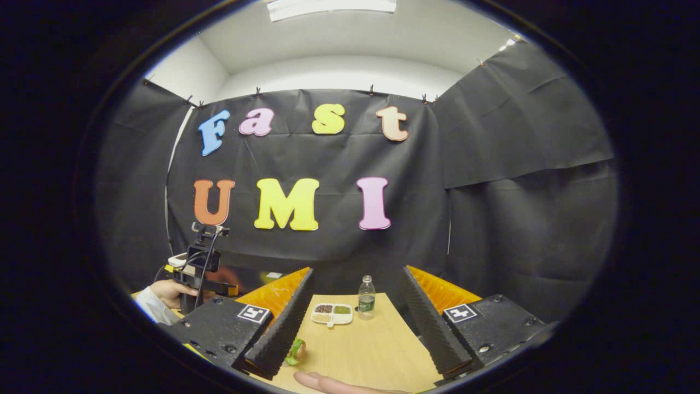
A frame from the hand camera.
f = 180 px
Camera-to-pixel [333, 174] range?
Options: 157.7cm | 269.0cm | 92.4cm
92.4cm
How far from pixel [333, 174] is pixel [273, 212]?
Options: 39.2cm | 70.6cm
39.2cm
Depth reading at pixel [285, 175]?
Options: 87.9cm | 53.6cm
87.9cm
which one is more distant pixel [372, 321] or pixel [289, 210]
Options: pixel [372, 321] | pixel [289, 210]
pixel [289, 210]
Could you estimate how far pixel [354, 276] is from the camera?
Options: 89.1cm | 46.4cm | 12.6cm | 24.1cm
89.1cm
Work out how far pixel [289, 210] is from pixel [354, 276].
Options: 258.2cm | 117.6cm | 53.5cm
53.5cm
